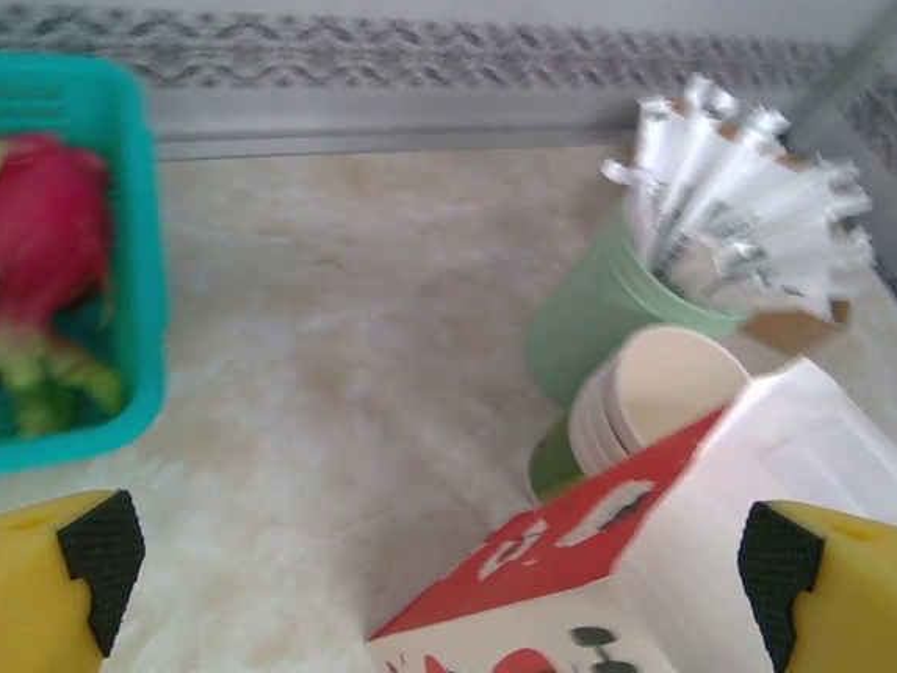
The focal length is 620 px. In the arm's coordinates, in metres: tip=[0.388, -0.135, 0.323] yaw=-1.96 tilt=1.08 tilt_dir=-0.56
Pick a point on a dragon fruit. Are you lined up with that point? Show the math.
Dragon fruit: at (27, 204)
Spot straight below the gripper: (274, 666)
Offset right in the picture ≈ -0.171 m
Offset up in the picture ≈ 0.206 m
Picture right, in the arm's axes = (cos(yaw), sin(yaw)) = (cos(-1.96), sin(-1.96)) = (-0.379, -0.925)
Picture up, in the arm's axes = (-sin(yaw), cos(yaw)) = (0.925, -0.379)
Move = offset right · picture right + offset up · picture up = -0.171 · (-0.379, -0.925) + 0.206 · (0.925, -0.379) = (0.255, 0.080) m
Target = tip + move = (0.388, -0.135) + (0.255, 0.080) = (0.643, -0.055) m
Length of the move = √(0.255² + 0.080²) = 0.267 m
Lined up (within 0.02 m)? 0.267 ≥ 0.02, so no
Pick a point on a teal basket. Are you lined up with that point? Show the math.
Teal basket: at (79, 97)
Spot straight below the gripper: (274, 666)
Offset right in the picture ≈ -0.178 m
Offset up in the picture ≈ 0.307 m
Picture right, in the arm's axes = (cos(yaw), sin(yaw)) = (cos(-1.96), sin(-1.96)) = (-0.379, -0.925)
Picture up, in the arm's axes = (-sin(yaw), cos(yaw)) = (0.925, -0.379)
Move = offset right · picture right + offset up · picture up = -0.178 · (-0.379, -0.925) + 0.307 · (0.925, -0.379) = (0.351, 0.048) m
Target = tip + move = (0.388, -0.135) + (0.351, 0.048) = (0.739, -0.087) m
Length of the move = √(0.351² + 0.048²) = 0.354 m
Lined up (within 0.02 m)? 0.354 ≥ 0.02, so no
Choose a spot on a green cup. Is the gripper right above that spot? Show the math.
Green cup: at (608, 298)
Spot straight below the gripper: (274, 666)
Offset right in the picture ≈ 0.166 m
Offset up in the picture ≈ 0.197 m
Picture right, in the arm's axes = (cos(yaw), sin(yaw)) = (cos(-1.96), sin(-1.96)) = (-0.379, -0.925)
Picture up, in the arm's axes = (-sin(yaw), cos(yaw)) = (0.925, -0.379)
Move = offset right · picture right + offset up · picture up = 0.166 · (-0.379, -0.925) + 0.197 · (0.925, -0.379) = (0.119, -0.228) m
Target = tip + move = (0.388, -0.135) + (0.119, -0.228) = (0.507, -0.363) m
Length of the move = √(0.119² + (-0.228)²) = 0.257 m
Lined up (within 0.02 m)? 0.257 ≥ 0.02, so no
